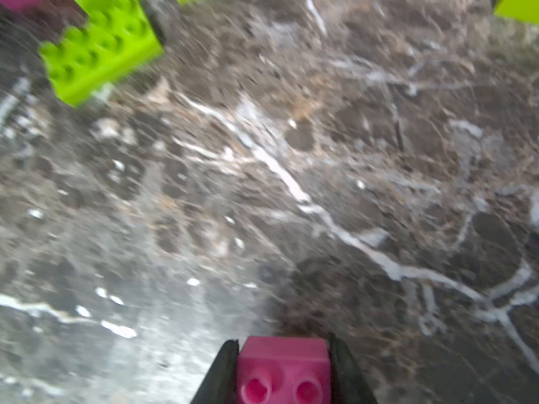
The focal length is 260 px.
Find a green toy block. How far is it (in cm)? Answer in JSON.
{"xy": [98, 52], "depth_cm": 14.4}
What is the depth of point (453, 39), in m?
0.134
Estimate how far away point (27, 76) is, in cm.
16.0
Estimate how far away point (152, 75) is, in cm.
15.0
